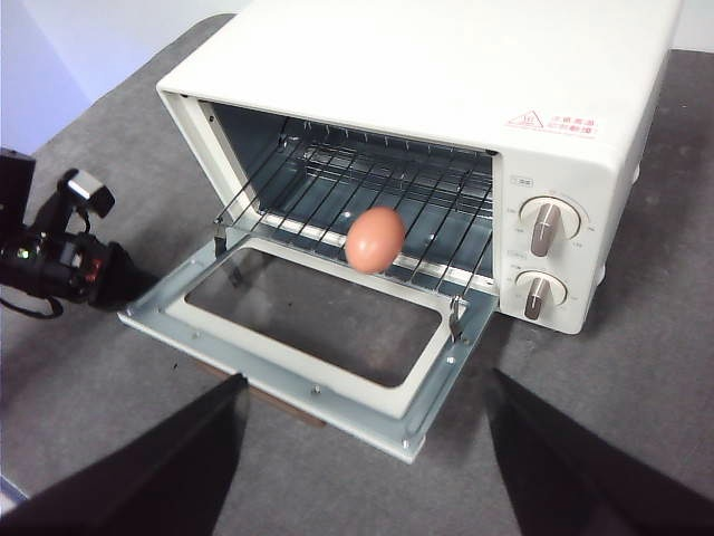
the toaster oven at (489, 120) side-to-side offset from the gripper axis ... Right: 3 in.
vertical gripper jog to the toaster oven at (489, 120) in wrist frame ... Up: 2 in.
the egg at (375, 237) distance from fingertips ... 10 in.
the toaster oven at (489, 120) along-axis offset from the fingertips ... 8 in.
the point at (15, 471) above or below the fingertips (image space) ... Below.
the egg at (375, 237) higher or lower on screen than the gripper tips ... Higher.
